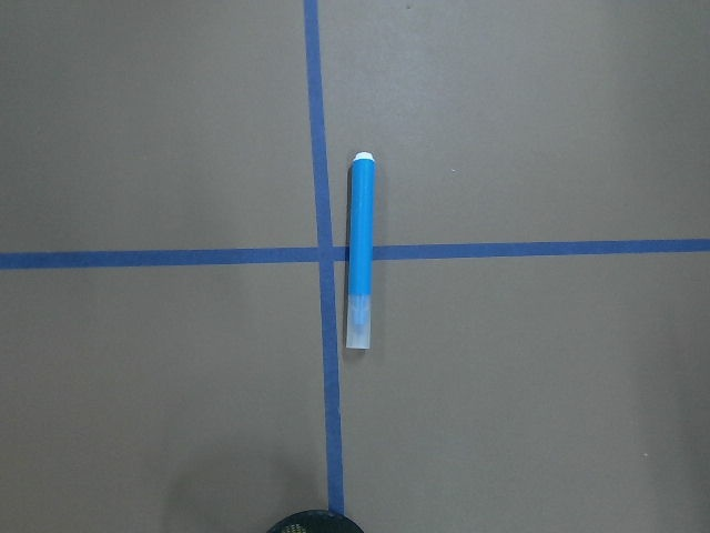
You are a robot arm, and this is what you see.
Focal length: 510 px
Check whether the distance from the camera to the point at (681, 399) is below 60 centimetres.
yes

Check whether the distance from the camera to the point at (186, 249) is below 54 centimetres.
yes

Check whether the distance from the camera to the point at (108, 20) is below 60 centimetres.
yes

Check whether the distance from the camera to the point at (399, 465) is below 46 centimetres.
yes

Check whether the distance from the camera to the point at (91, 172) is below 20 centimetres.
no

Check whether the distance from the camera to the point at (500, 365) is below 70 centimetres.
yes

